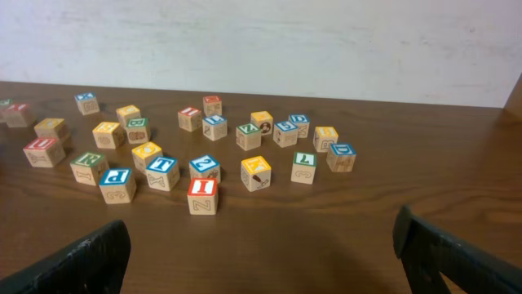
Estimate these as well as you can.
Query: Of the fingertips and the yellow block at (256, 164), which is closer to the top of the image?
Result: the yellow block at (256, 164)
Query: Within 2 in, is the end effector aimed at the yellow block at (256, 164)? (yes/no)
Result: no
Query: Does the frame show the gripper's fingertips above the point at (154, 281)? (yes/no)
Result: yes
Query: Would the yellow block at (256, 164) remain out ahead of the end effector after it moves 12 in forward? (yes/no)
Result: no
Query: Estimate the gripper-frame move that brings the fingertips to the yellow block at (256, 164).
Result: left 0.2 in / down 3.6 in / forward 8.9 in
